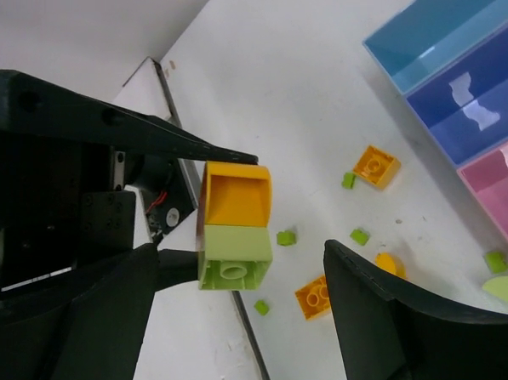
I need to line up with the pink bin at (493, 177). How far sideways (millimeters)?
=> 194 millimeters right
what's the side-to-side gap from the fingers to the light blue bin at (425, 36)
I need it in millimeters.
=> 172 millimeters right
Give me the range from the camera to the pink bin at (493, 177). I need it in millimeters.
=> 260 millimeters
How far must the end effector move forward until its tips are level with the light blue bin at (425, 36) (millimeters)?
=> 245 millimeters
